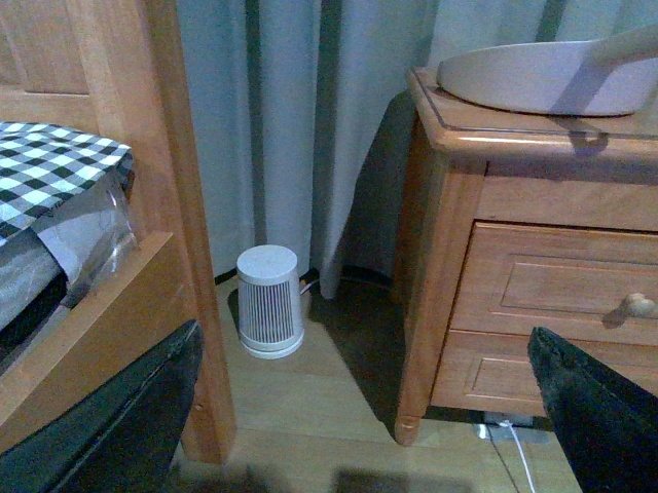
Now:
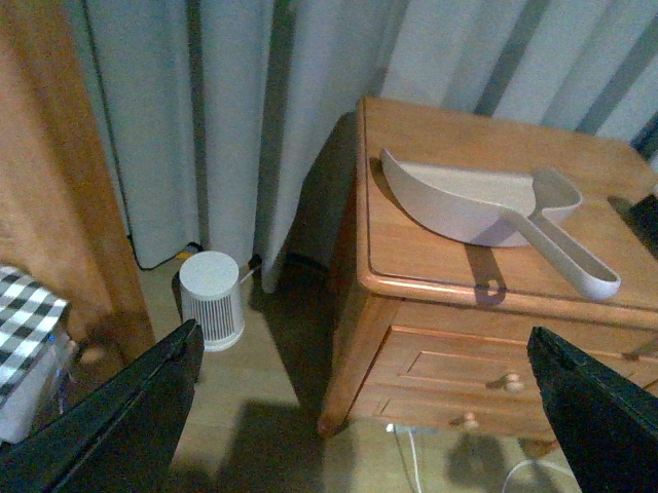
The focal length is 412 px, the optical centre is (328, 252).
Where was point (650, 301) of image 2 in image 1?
out of view
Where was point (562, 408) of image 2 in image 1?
on the gripper
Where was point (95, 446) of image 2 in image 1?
on the gripper
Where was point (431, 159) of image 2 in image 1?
hidden
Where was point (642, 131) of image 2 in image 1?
out of view
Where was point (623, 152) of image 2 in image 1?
out of view
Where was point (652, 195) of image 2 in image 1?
out of view
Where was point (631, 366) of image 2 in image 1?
out of view
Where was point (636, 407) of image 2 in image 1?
on the gripper
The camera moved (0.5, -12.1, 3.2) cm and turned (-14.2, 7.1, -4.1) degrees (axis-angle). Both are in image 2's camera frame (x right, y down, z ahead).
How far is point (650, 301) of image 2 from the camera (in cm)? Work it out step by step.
Same point in image 1: out of view, so can't triangulate
Estimated depth ≈ 43.6 cm
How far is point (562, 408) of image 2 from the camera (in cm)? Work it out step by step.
Same point in image 1: it moves with the camera, so can't triangulate
Estimated depth ≈ 8.8 cm
